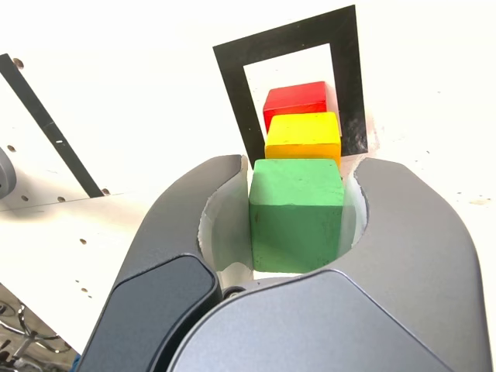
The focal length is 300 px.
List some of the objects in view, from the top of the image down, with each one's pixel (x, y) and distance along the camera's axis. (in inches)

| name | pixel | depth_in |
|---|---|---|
| red cube | [310, 98] | 7.6 |
| yellow cube | [311, 136] | 6.5 |

